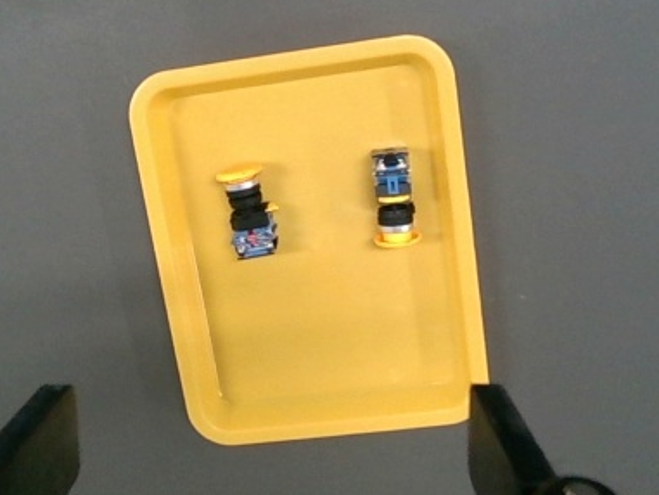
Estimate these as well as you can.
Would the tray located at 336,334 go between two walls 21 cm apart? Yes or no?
no
